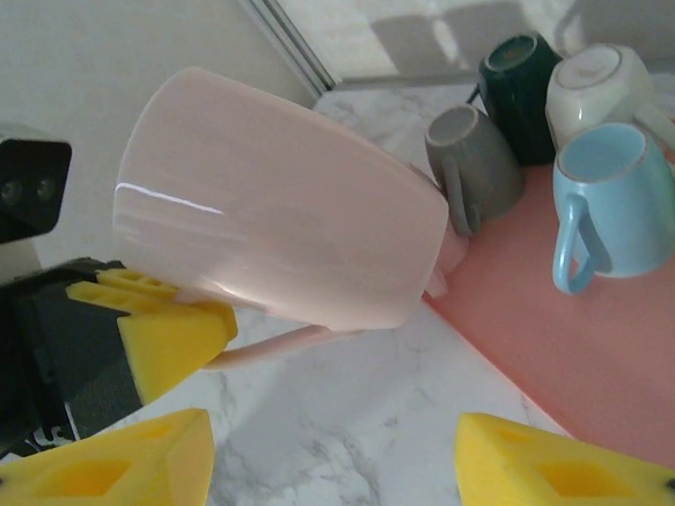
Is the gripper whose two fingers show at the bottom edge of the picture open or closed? It is open, with its two fingers spread well apart.
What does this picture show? A pink mug is held tilted by a yellow-fingered gripper above a marble-patterned surface, with several other mugs standing on a pink mat nearby.
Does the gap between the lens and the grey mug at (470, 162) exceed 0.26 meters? Yes
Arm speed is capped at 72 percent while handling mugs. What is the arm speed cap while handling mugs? 72 percent
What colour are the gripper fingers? Bright yellow
